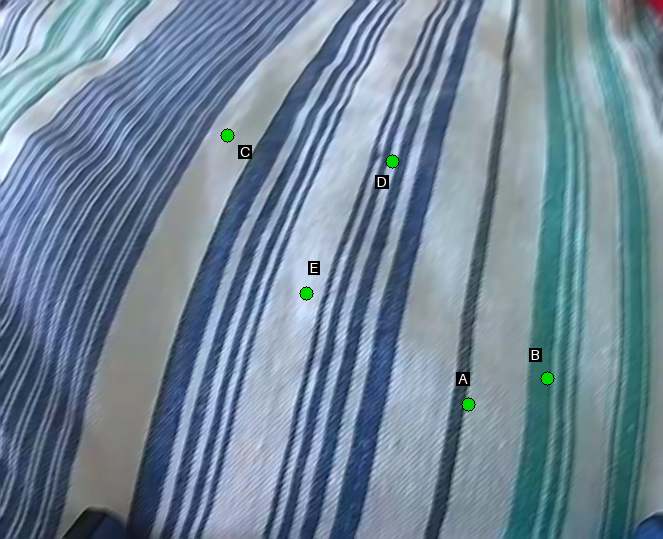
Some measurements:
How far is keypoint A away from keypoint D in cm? 6.5 cm
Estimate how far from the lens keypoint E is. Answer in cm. 11.2 cm
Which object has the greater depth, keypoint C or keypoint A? Keypoint C
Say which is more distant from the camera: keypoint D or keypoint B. Keypoint D
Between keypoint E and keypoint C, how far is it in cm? 5.6 cm
